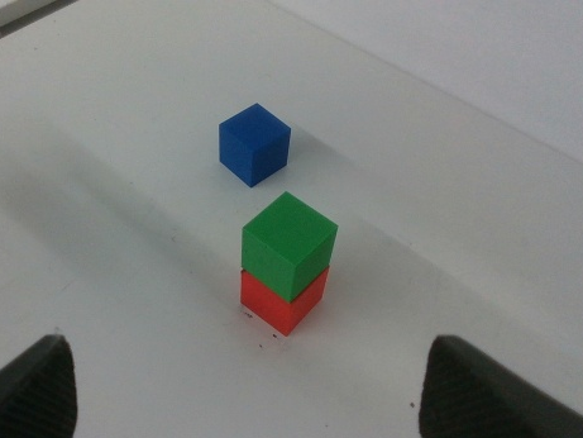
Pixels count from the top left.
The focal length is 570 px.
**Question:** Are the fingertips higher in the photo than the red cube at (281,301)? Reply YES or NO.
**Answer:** NO

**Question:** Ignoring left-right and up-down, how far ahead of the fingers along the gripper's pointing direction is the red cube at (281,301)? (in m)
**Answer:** 0.295 m

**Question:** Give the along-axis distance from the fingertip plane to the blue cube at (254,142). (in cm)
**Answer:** 44.0 cm

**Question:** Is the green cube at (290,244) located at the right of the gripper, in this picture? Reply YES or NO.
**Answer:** YES

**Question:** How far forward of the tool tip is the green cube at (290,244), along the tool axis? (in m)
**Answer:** 0.272 m

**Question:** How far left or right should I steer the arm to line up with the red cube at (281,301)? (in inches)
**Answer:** right 1.7 in

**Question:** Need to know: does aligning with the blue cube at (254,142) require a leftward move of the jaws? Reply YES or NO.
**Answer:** NO

